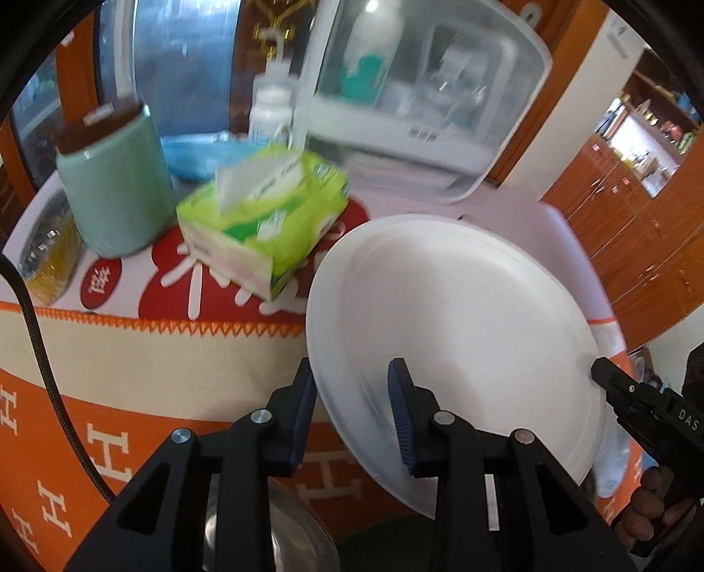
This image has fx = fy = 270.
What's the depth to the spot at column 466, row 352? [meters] ~0.16 meters
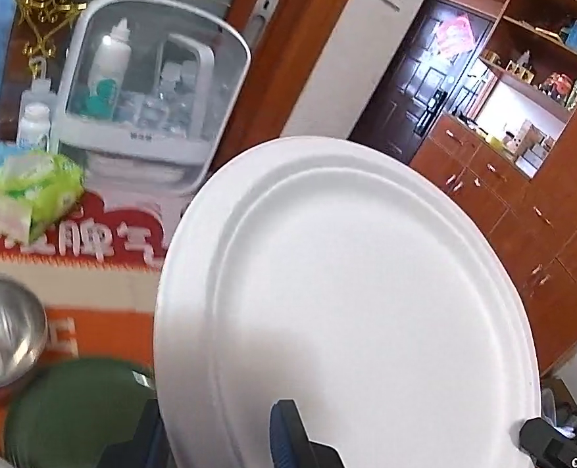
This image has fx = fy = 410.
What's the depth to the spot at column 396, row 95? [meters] ~3.17 meters
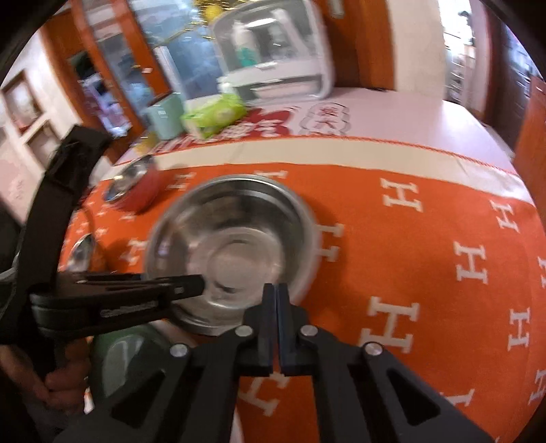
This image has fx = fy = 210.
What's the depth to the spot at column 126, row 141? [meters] ~1.14 meters
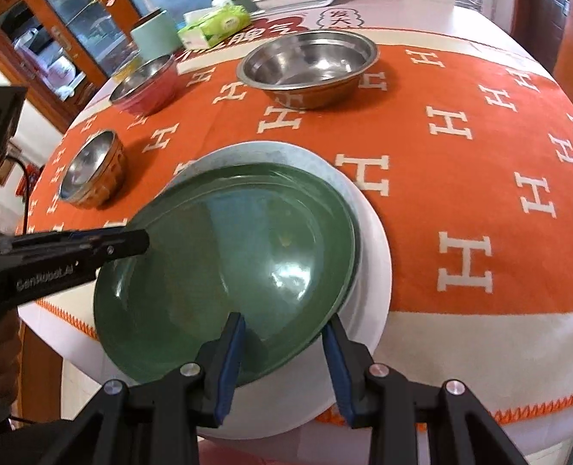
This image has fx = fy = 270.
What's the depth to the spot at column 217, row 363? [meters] ~0.08 meters
